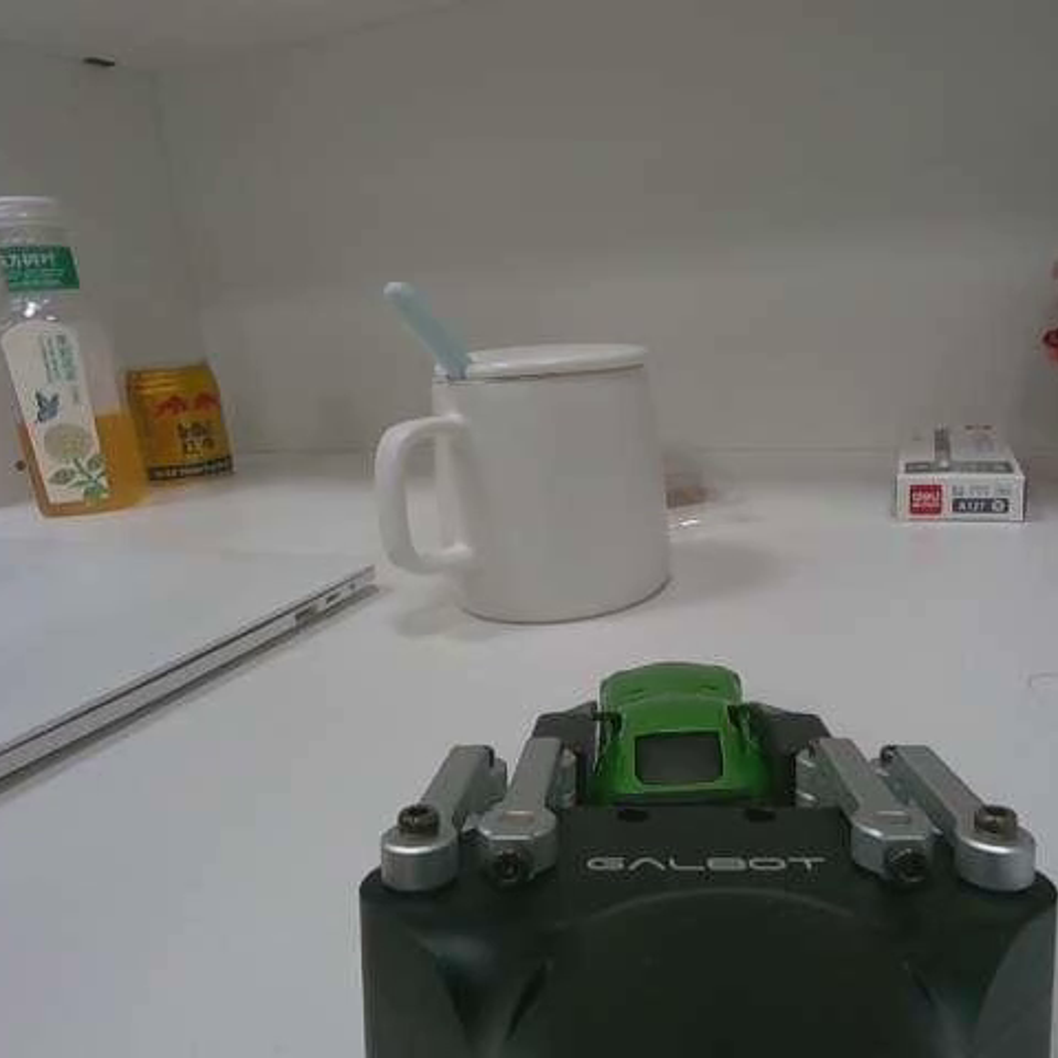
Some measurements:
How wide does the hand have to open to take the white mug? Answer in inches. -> About 4.1 inches
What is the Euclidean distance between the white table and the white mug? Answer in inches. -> About 6.3 inches
